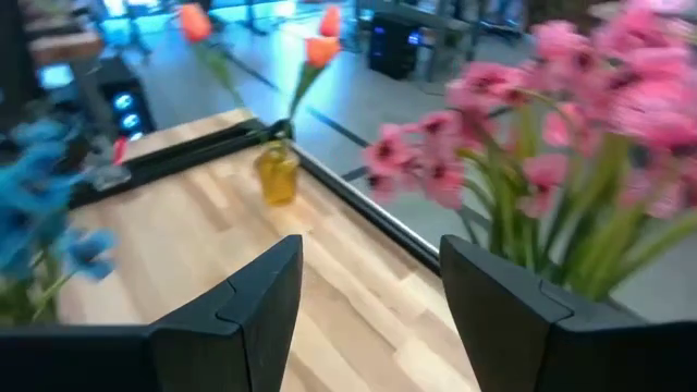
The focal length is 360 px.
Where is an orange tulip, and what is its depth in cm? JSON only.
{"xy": [197, 27], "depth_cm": 50.3}
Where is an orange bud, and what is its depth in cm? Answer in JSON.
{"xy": [322, 47], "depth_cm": 42.1}
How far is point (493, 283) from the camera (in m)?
0.075
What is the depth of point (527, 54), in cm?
389.8
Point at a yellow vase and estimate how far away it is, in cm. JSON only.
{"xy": [277, 163], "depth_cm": 59.0}
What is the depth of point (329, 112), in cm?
270.0
